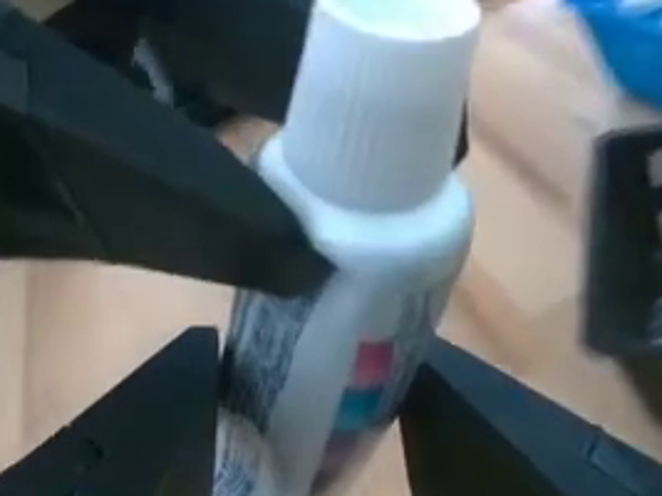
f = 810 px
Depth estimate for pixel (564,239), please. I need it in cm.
36.2 centimeters
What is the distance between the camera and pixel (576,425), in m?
0.081 meters
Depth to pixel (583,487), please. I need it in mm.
68 millimeters
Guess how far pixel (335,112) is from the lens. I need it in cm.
7.4 centimeters
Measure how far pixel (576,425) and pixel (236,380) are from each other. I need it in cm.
3.9 centimeters
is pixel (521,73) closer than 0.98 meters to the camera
Yes
